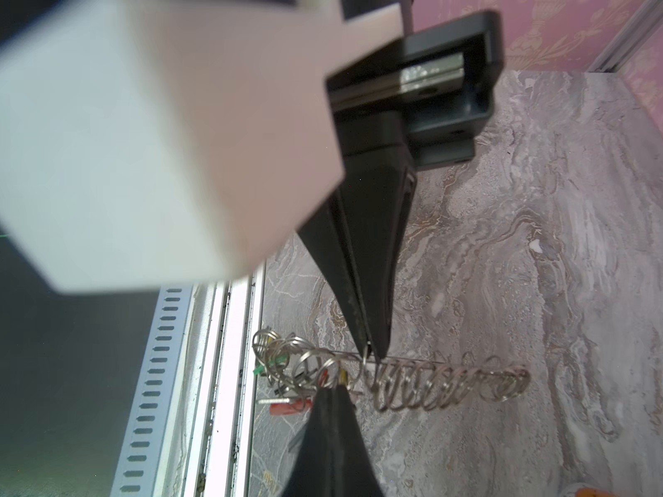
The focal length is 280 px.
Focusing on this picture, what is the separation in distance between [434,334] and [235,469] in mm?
259

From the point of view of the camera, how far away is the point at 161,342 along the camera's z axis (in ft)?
1.09

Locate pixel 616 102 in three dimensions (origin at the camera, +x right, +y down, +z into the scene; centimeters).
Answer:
(56.3, -27.0, 54.6)

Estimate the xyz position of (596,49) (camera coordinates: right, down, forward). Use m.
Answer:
(0.583, -0.412, 0.606)

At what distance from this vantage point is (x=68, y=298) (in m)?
0.34

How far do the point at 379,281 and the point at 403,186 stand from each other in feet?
0.11

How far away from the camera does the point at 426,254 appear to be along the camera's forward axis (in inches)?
15.51

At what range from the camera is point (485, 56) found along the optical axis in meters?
0.08

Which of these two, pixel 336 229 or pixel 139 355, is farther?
pixel 139 355

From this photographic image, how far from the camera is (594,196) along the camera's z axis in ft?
1.47

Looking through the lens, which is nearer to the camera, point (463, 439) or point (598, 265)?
point (463, 439)

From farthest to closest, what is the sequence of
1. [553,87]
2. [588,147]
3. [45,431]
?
[553,87] → [588,147] → [45,431]

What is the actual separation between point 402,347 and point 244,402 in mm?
191

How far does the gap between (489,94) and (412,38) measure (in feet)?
0.10

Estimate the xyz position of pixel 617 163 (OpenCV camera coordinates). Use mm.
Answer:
(493, -138, 479)

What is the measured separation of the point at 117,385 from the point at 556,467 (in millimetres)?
480

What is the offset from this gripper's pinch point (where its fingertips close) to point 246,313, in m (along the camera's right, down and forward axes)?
(-0.105, 0.028, 0.256)

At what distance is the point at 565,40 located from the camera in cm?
58.9

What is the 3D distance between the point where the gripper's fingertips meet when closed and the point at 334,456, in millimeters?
29

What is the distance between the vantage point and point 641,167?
0.48m

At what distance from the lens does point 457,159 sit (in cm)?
12.0

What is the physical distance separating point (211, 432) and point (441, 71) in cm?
36.0

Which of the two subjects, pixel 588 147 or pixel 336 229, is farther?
pixel 588 147

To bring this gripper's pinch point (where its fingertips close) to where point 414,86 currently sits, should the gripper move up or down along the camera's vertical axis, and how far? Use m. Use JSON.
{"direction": "up", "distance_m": 0.095}

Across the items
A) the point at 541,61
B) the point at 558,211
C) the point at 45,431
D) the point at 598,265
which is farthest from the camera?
the point at 541,61

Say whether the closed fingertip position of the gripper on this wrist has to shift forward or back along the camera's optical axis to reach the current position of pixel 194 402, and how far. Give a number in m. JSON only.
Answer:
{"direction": "forward", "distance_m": 0.213}

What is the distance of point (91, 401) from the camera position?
304 mm
